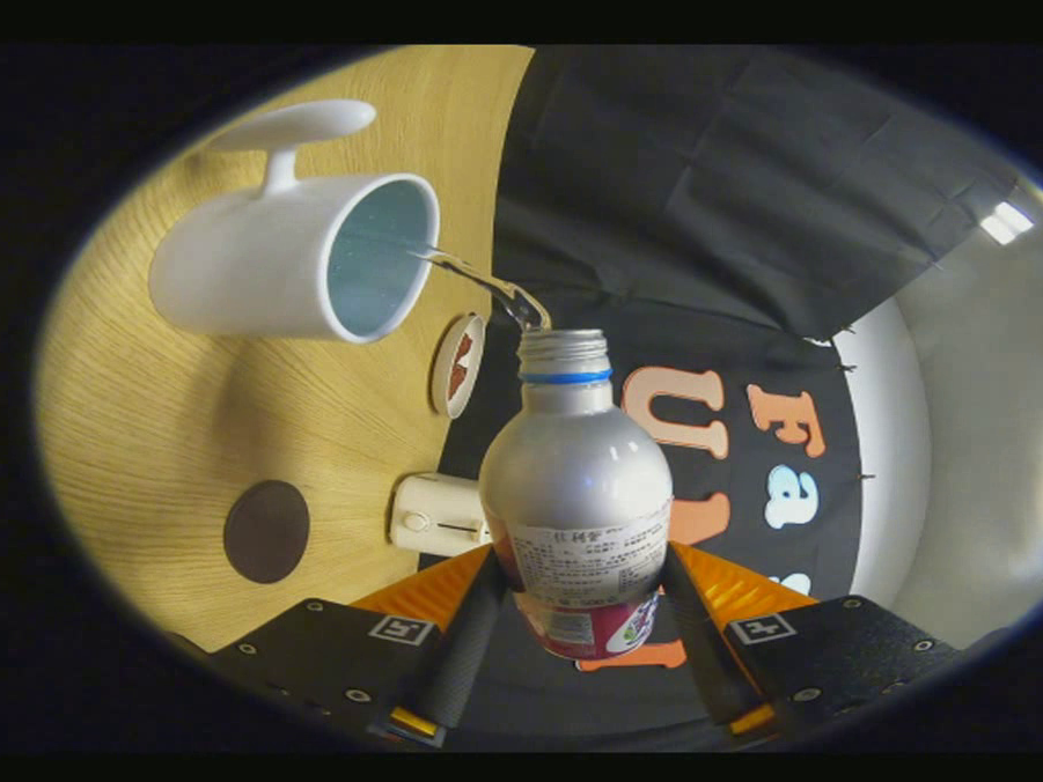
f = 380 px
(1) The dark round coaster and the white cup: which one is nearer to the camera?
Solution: The white cup
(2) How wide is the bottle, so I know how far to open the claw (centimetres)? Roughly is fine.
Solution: 6 centimeters
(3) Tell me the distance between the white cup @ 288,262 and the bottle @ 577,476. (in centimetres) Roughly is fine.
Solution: 10 centimeters
